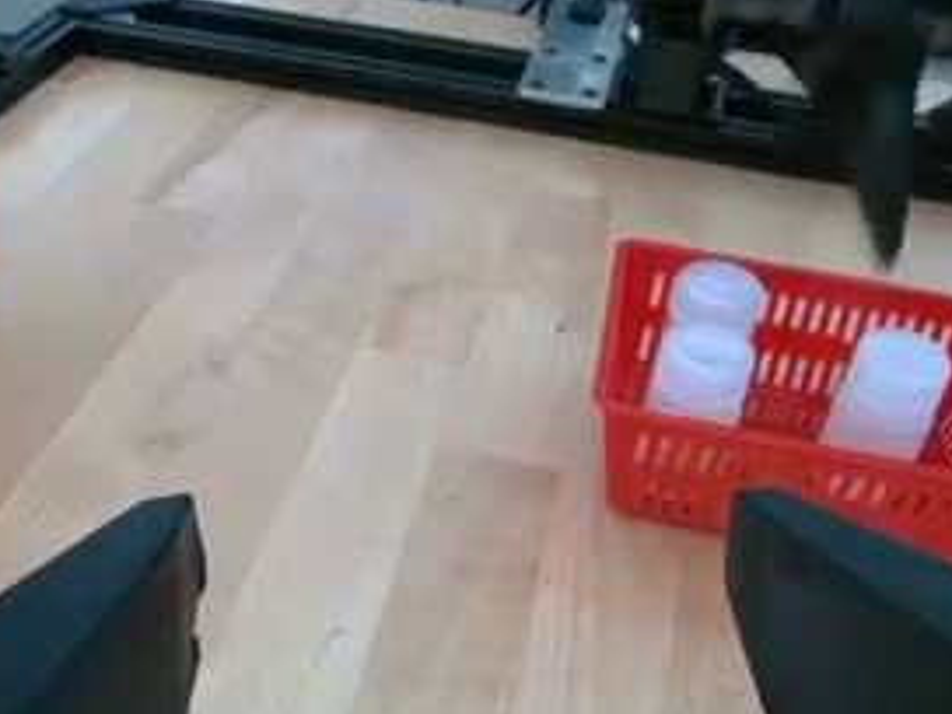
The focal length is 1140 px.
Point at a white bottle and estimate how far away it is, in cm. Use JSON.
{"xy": [887, 404], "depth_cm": 39.3}
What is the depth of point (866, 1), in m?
0.357
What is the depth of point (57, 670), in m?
0.070
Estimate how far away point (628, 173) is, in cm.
62.3
